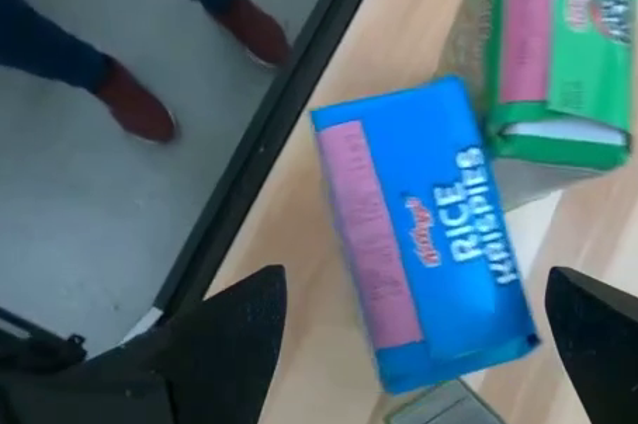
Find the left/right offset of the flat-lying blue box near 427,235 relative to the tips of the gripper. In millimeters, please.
2 to the right
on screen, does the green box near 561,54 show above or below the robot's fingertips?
above
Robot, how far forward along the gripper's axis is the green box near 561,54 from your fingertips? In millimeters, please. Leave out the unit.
23
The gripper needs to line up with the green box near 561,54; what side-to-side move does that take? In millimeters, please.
36 to the right
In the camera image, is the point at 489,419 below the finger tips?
yes
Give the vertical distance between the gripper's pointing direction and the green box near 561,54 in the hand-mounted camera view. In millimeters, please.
52 up
